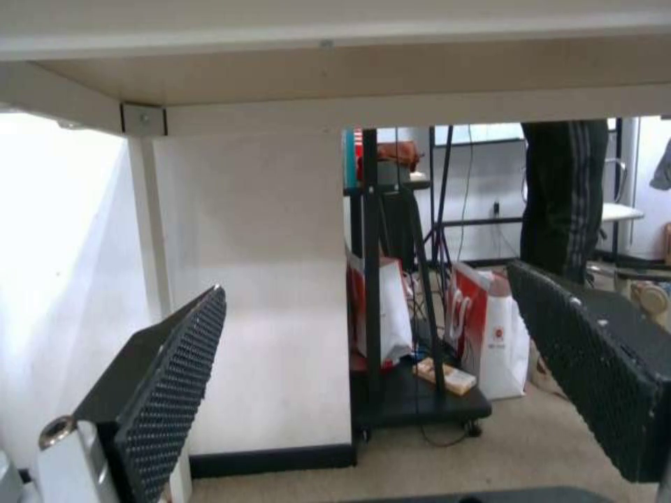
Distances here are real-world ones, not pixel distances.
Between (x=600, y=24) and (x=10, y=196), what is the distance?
1134mm

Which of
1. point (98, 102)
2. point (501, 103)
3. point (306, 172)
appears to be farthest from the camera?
point (306, 172)

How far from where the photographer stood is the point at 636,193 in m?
2.64

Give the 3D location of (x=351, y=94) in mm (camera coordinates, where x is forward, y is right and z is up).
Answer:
(657, 29, 237)

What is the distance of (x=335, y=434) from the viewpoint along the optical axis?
35.84 inches

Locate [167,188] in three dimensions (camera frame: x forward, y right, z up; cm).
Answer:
(80.6, -40.6, 12.3)

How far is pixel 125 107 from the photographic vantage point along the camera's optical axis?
0.62 meters

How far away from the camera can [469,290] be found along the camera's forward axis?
122.2 centimetres

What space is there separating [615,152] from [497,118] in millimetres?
2748

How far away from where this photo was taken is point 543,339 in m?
0.10

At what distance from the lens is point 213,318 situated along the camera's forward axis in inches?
3.97

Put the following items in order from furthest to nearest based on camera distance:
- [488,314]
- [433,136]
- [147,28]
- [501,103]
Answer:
[433,136], [488,314], [501,103], [147,28]

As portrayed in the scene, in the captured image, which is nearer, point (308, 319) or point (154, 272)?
point (154, 272)

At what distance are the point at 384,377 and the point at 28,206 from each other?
3.428 ft

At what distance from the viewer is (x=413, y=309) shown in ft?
4.98

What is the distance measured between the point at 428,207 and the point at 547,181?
4.766ft

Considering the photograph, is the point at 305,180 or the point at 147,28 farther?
the point at 305,180

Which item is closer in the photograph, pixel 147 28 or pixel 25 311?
pixel 147 28

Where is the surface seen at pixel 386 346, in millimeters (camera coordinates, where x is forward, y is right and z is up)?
(1106, 159, -218)

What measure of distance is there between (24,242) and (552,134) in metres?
1.63

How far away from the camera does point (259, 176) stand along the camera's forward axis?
2.664 feet

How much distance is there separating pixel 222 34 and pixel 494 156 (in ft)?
9.98

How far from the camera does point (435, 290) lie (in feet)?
6.34
